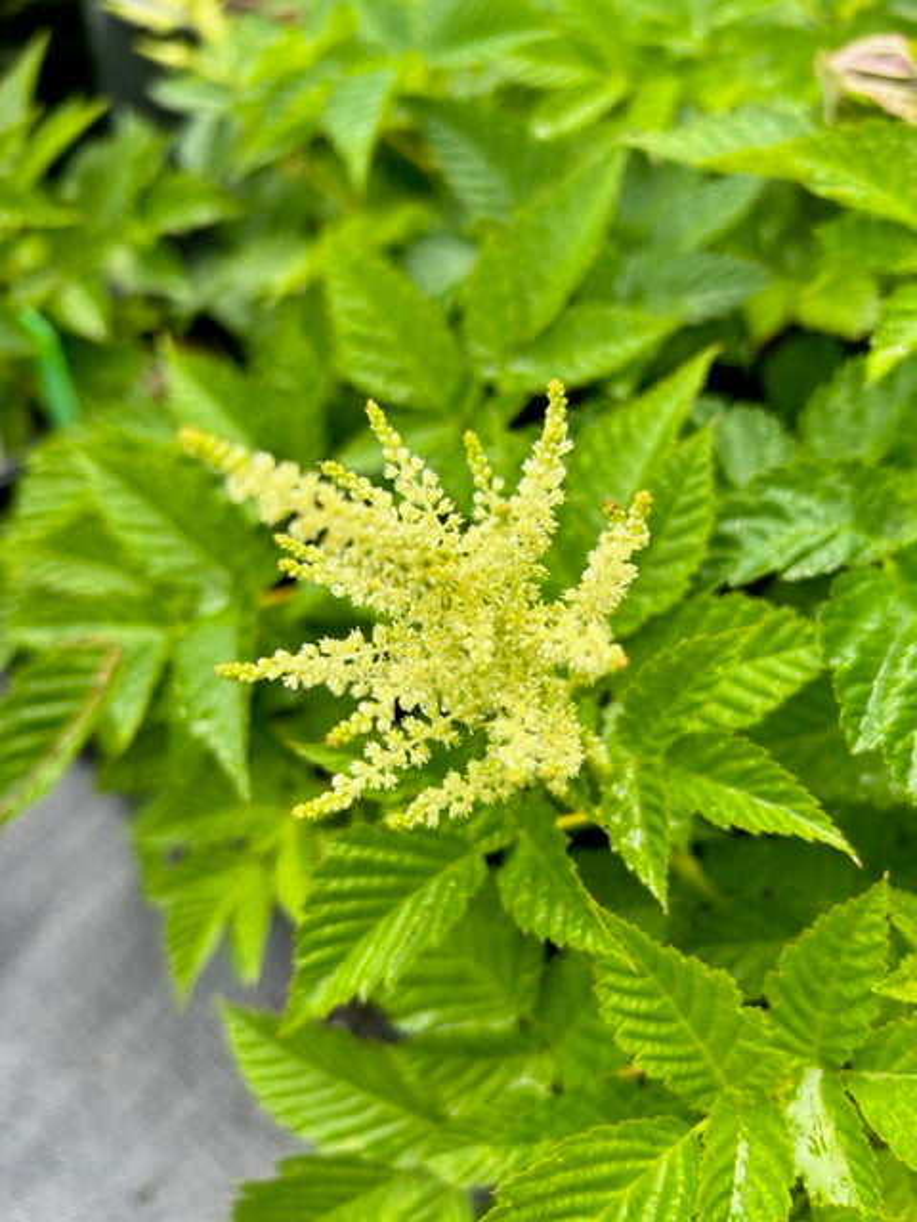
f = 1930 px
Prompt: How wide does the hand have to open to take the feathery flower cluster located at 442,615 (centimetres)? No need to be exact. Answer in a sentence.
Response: The true width of the feathery flower cluster located at 442,615 is 9 centimetres.

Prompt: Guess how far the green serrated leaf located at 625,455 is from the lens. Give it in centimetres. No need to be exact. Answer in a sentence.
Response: From the viewpoint of this photo, the green serrated leaf located at 625,455 is 45 centimetres away.

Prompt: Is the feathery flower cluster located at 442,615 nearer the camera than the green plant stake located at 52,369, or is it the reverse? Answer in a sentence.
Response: From the camera's viewpoint, the closer of the feathery flower cluster located at 442,615 and the green plant stake located at 52,369 is the feathery flower cluster.

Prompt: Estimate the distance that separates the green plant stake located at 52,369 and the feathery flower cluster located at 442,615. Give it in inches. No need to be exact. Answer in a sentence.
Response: The green plant stake located at 52,369 and the feathery flower cluster located at 442,615 sit about 12 inches from each other.

